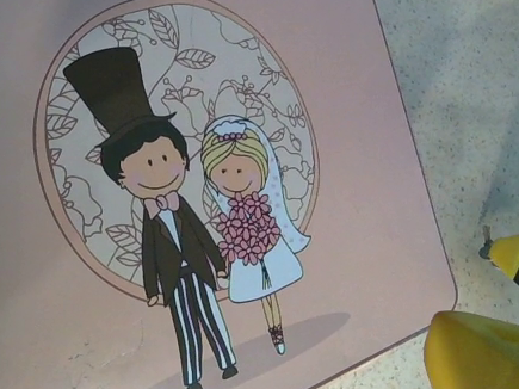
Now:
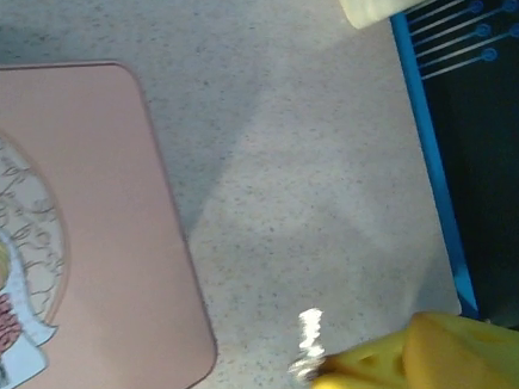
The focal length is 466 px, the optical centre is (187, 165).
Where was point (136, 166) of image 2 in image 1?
[374, 83]
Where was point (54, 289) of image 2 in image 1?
[307, 197]
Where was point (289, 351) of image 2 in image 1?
hidden
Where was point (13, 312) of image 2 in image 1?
[272, 214]
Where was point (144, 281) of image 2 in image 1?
[387, 204]
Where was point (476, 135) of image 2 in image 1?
out of view
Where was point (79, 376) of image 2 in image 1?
[331, 291]
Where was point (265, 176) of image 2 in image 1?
[455, 131]
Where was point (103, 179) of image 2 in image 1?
[345, 92]
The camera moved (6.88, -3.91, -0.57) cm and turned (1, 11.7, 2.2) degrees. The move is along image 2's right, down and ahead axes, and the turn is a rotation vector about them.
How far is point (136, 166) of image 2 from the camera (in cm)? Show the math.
Same point in image 1: (374, 83)
Lens distortion: small
With the camera's turn undone = (374, 83) rotated by (-1, -11.7, -2.2) degrees = (267, 91)
Parallax in x = 267 - 136 = 131 px
Pixels from centre = 267 - 187 = 80 px
Depth = (focal length × move right - pixels from centre × move ahead) / parallax = (466 × 6.88 - 80 × (-0.57)) / 131 = (3206.08 - (-45.6)) / 131 = 3251.68 / 131 = 24.8 cm
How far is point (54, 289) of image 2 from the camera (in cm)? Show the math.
Same point in image 1: (307, 197)
Lens distortion: small
With the camera's turn undone = (307, 197) rotated by (-1, -11.7, -2.2) degrees = (211, 201)
Parallax in x = 211 - 54 = 157 px
Pixels from centre = 211 - 187 = 24 px
Depth = (focal length × move right - pixels from centre × move ahead) / parallax = (466 × 6.88 - 24 × (-0.57)) / 157 = (3206.08 - (-13.68)) / 157 = 3219.76 / 157 = 20.5 cm
